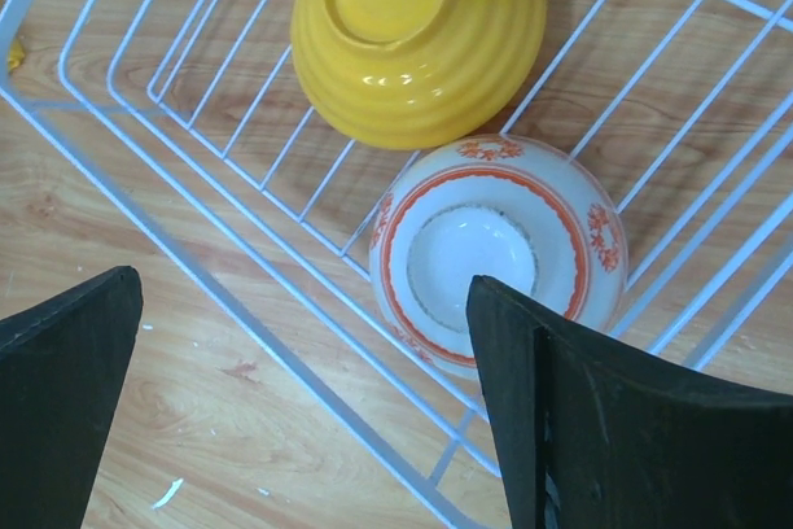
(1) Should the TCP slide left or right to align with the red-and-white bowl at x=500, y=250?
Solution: Right
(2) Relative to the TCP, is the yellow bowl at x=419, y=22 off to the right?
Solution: Yes
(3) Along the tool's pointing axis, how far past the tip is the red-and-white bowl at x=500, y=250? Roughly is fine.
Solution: 4cm
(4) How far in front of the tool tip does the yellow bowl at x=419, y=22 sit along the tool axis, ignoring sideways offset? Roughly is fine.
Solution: 12cm
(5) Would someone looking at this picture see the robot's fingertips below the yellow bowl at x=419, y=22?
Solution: Yes
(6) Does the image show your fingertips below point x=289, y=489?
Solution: No
